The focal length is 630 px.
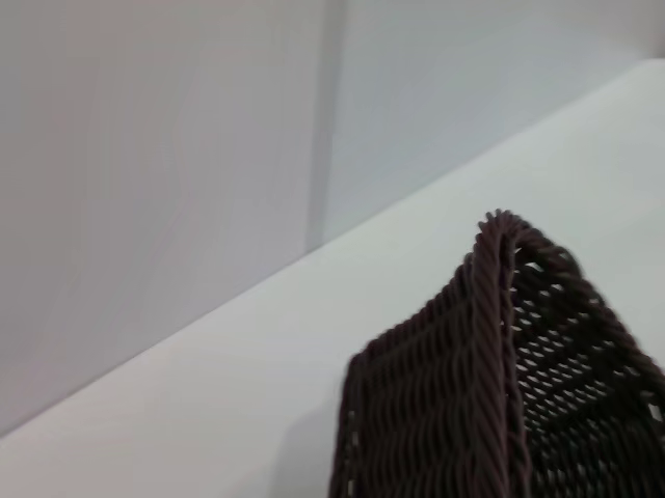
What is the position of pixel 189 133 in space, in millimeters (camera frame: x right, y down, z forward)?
(-90, -79, 422)

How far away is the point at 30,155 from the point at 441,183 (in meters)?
0.397

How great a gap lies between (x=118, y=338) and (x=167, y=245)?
89mm

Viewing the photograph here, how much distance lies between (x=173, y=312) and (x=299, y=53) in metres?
0.230

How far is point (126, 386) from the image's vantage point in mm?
488

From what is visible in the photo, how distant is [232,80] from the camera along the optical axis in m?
0.419

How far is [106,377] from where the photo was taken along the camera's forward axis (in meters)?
0.503

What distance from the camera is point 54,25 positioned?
32.6 centimetres

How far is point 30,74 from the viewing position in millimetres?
333

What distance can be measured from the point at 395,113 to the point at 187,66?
0.706 ft

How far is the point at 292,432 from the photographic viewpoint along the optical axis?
0.444 meters

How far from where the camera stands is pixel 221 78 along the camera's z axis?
1.353 feet

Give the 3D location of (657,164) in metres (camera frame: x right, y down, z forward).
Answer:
(0.340, -0.090, 0.655)

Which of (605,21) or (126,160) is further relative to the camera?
(605,21)

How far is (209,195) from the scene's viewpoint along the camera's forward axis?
0.467 m

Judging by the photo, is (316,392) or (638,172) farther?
(638,172)

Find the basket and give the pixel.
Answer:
[499,385]
